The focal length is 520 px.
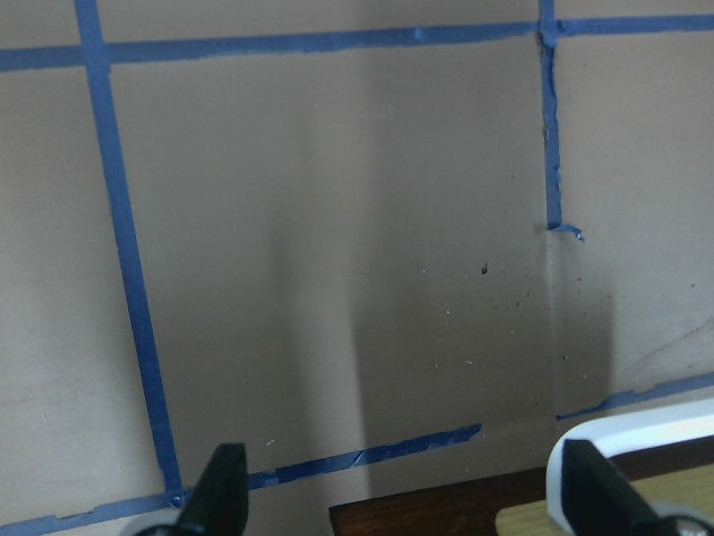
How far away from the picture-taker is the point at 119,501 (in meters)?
0.283

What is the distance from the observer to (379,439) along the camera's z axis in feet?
1.019

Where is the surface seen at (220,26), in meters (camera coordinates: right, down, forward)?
(-0.071, -0.123, 0.262)

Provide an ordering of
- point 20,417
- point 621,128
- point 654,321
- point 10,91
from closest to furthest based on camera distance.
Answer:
point 10,91 < point 20,417 < point 621,128 < point 654,321

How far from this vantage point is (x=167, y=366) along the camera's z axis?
0.914 feet

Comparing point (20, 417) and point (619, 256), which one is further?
point (619, 256)

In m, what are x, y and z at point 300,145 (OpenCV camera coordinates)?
(-0.032, -0.067, 0.278)

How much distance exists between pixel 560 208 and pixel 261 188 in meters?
0.179

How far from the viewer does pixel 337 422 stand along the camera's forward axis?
0.304 metres

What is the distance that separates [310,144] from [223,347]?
12.0 cm

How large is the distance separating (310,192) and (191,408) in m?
0.135

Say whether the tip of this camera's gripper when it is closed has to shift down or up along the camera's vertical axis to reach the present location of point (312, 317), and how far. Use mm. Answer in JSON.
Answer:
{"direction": "up", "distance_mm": 31}

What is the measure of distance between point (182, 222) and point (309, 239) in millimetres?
67

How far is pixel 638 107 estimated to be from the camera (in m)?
0.317

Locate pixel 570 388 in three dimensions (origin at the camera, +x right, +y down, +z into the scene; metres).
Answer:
(0.136, 0.076, 0.334)

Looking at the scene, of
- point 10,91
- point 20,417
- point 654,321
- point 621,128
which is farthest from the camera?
point 654,321

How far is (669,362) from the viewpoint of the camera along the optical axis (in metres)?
0.348

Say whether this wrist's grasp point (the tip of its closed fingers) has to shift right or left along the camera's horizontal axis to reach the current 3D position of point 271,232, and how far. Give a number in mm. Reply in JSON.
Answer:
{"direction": "left", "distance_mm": 60}

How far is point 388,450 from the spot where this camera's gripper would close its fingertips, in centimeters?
16.1

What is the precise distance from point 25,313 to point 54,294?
0.055 feet

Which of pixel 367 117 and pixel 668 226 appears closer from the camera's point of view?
pixel 367 117

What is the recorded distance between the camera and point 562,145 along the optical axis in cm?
31.0

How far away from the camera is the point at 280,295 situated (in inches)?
11.27

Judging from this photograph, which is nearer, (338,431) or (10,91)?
(10,91)

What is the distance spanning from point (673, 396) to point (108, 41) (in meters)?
0.403

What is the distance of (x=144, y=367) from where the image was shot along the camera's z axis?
10.86 inches

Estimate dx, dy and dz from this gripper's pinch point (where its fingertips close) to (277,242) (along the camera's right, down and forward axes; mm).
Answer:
(-57, -72, 122)
